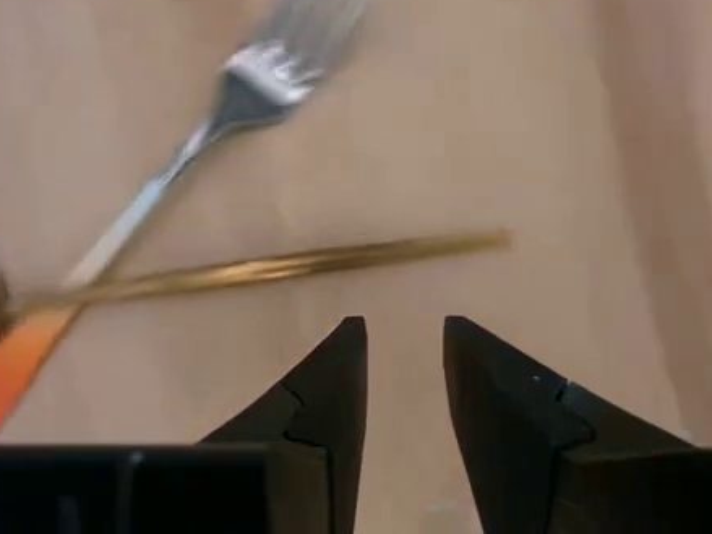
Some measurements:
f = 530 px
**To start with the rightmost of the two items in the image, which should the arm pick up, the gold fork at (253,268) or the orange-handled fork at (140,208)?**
The gold fork.

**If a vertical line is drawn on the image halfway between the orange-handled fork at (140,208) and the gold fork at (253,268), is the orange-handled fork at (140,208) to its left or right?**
Left.

